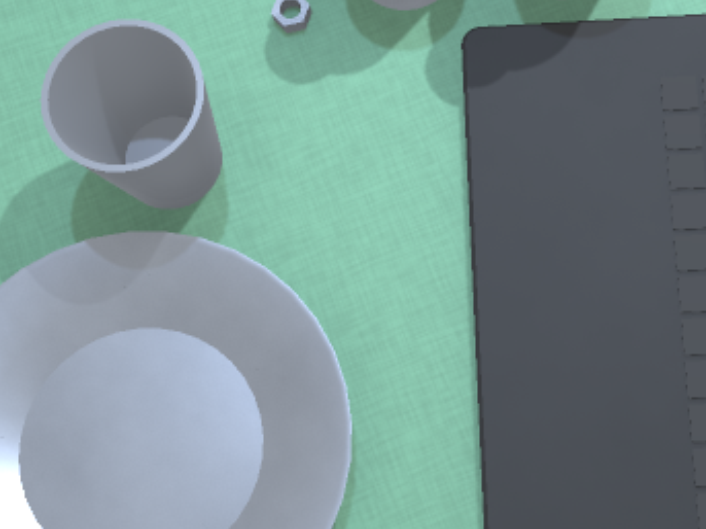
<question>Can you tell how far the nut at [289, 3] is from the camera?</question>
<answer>About 67.3 cm</answer>
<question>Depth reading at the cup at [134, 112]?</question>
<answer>About 65.3 cm</answer>
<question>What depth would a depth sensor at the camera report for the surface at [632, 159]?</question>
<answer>About 62.2 cm</answer>
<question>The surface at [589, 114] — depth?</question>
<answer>About 63.0 cm</answer>
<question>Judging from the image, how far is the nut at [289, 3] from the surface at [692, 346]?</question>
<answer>About 25.1 cm</answer>
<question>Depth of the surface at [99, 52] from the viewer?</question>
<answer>About 60.8 cm</answer>
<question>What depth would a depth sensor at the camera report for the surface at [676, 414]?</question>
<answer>About 58.8 cm</answer>
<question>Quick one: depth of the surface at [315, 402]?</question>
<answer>About 60.8 cm</answer>
